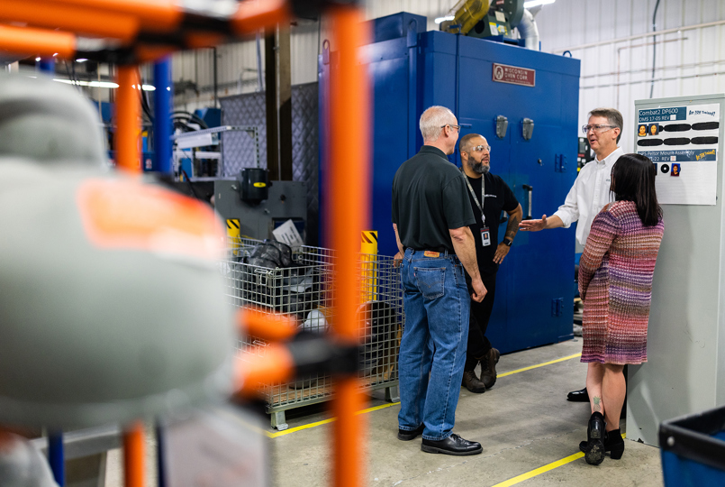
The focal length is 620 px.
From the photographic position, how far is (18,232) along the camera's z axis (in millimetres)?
688

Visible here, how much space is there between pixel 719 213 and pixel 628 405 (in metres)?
1.40

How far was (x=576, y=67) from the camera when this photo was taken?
6684 millimetres

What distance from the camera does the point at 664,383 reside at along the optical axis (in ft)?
13.1

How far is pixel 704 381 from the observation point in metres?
3.82

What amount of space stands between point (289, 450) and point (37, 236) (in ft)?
11.5

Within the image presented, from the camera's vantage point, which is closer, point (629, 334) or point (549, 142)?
point (629, 334)

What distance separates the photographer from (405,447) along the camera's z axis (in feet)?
13.1

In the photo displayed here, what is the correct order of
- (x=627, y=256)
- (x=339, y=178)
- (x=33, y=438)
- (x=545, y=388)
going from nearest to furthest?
(x=339, y=178) < (x=33, y=438) < (x=627, y=256) < (x=545, y=388)

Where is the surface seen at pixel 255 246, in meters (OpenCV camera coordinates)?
(-0.87, 0.03, 4.98)

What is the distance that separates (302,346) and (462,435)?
345 cm

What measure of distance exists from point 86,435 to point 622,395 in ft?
9.86

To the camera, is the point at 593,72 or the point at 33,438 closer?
the point at 33,438

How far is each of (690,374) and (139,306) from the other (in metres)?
3.99

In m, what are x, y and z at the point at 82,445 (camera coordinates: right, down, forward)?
(-1.17, 0.84, 2.57)

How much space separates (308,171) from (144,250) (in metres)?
6.81

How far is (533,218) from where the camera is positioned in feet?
21.1

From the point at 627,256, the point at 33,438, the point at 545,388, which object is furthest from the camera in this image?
the point at 545,388

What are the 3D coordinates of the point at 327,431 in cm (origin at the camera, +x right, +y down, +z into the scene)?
(-24, 128, 420)

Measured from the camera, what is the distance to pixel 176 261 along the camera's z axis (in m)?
0.73

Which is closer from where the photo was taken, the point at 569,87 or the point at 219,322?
the point at 219,322

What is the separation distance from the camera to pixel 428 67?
545 centimetres

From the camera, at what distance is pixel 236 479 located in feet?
3.27
